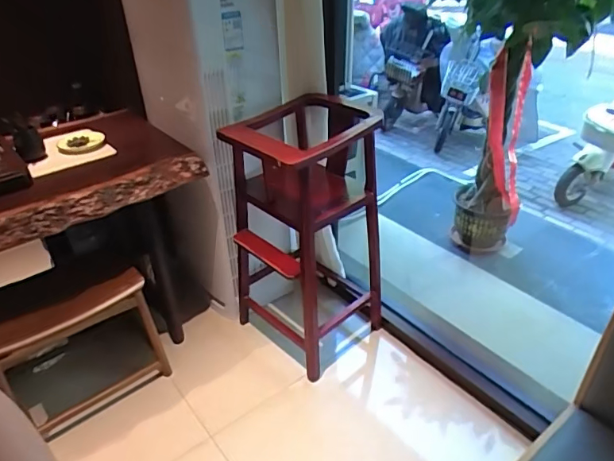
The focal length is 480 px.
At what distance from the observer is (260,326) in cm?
195.9

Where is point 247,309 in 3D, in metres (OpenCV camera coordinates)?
(-0.245, 0.325, 1.970)

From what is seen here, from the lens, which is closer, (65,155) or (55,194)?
(55,194)

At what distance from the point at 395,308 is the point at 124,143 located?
1252 millimetres

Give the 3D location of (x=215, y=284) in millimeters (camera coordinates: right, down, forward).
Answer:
(-383, 228, 2008)

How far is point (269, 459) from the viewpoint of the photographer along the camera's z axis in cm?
154.9

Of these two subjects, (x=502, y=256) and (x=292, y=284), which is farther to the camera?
(x=502, y=256)

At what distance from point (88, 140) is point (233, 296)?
2.684 feet

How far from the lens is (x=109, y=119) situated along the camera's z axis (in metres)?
1.908

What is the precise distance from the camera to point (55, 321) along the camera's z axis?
57.86 inches

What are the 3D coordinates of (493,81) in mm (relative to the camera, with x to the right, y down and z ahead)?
(983, -784, 2521)

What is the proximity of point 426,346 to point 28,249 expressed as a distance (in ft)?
6.054

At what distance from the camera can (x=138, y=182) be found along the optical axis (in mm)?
1462

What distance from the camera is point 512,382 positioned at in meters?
1.681

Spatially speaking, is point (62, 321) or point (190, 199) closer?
point (62, 321)

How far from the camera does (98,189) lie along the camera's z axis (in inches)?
55.29

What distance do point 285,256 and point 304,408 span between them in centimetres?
54.7

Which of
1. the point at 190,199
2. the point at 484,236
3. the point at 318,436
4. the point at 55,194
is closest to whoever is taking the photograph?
the point at 55,194

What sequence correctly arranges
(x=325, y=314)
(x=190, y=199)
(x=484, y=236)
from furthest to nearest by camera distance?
(x=484, y=236) > (x=325, y=314) > (x=190, y=199)

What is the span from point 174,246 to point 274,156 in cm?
83.1

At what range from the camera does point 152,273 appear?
80.61 inches

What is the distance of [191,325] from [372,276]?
0.784m

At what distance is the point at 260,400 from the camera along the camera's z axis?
169.7 centimetres
